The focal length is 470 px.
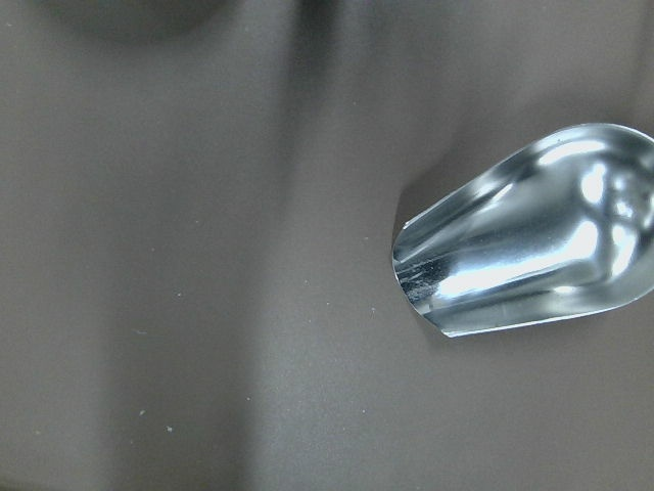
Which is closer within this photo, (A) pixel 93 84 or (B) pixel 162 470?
(A) pixel 93 84

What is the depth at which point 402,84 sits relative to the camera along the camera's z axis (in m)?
0.27

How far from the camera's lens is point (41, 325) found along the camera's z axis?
0.915ft

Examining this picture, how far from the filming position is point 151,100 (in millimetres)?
266

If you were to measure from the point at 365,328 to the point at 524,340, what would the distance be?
0.317 ft

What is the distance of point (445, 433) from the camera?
0.955ft

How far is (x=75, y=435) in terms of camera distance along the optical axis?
0.29 m

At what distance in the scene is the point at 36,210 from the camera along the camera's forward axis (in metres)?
0.27

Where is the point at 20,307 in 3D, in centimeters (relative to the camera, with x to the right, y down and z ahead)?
(-18.1, 3.7, 27.8)

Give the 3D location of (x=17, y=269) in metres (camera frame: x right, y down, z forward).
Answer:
(-0.181, 0.015, 0.275)

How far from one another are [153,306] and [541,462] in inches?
10.09

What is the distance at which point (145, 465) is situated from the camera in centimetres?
29.0

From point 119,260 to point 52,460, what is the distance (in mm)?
133

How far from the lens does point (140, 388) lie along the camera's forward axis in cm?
28.5

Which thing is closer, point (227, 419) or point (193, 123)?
point (193, 123)

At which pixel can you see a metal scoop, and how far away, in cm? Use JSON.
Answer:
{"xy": [531, 247], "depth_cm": 25.8}

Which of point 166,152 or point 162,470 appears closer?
point 166,152

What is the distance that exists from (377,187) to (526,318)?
112 millimetres
